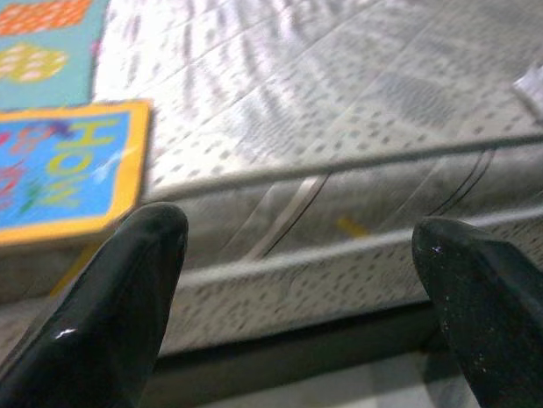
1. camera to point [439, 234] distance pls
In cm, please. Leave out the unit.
8.5
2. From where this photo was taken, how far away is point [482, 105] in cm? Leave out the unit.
33.4
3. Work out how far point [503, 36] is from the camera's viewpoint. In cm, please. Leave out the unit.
44.0
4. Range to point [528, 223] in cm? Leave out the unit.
32.6
